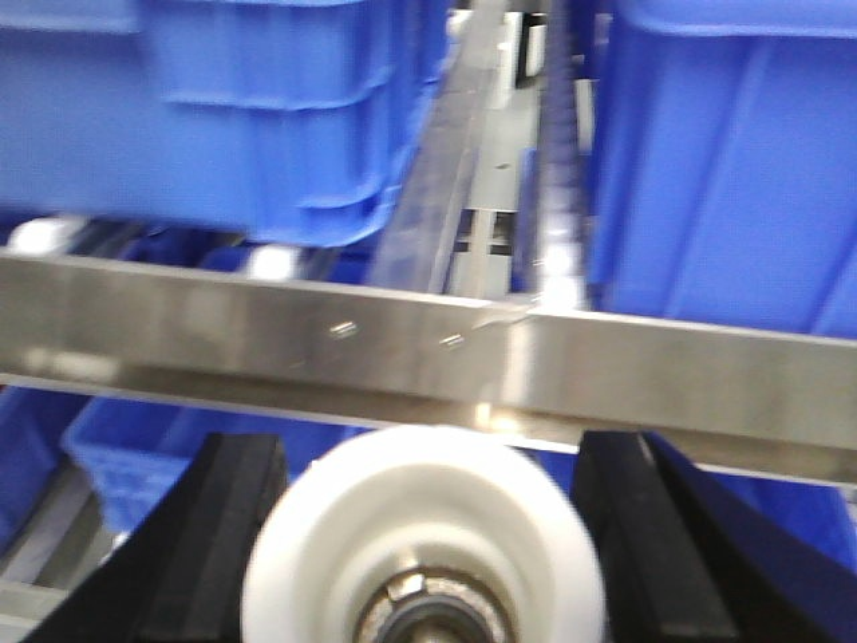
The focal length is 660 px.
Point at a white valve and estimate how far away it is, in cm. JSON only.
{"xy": [426, 537], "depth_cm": 9.9}
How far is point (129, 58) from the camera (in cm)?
32.0
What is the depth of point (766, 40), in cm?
24.1
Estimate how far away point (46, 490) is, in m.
0.866
